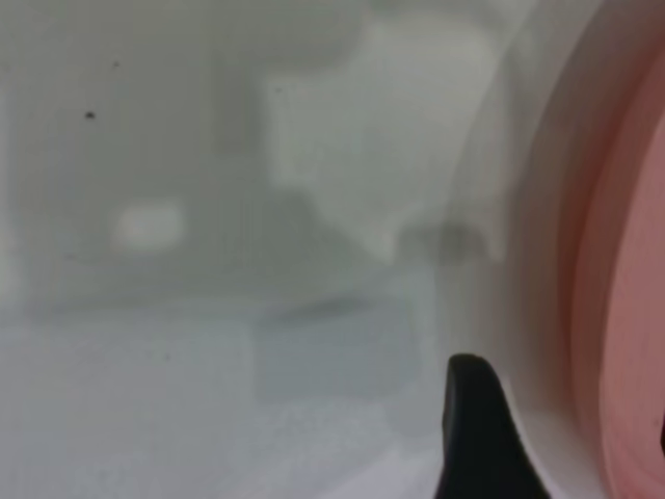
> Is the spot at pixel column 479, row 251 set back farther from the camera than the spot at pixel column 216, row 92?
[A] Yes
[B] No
A
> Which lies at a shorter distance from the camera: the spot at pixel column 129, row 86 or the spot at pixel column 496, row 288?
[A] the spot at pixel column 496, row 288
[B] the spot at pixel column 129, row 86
B
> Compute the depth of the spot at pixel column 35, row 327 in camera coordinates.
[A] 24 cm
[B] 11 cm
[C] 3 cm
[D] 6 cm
B
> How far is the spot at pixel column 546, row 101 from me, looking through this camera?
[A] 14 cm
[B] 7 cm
A
